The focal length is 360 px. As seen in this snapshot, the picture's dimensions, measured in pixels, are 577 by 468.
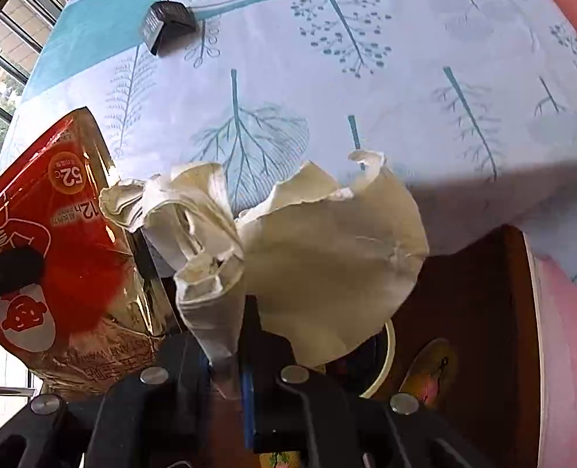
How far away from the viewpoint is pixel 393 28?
24.7 cm

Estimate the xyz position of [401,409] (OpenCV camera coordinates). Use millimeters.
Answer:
(27, 40, 72)

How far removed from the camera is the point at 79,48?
36.8 centimetres

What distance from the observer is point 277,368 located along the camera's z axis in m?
0.09

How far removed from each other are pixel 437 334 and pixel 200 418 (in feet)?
2.56

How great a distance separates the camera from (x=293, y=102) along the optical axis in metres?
0.25

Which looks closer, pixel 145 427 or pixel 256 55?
pixel 145 427

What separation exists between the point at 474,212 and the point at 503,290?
0.64 m

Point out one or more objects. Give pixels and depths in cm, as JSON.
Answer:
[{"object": "crumpled white paper wrapper", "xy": [311, 263], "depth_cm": 11.4}]

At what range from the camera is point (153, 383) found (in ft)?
0.24

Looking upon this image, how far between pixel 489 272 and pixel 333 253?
78.9 centimetres

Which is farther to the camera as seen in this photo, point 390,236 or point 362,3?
point 362,3

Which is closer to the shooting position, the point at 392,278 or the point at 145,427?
the point at 145,427

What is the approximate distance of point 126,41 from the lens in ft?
1.11

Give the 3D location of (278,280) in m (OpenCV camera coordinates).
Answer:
(-0.003, 0.015, 0.115)

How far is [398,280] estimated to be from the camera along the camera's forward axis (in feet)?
0.37

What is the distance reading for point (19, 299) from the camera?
127 mm

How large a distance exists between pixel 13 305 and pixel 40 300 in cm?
1.4
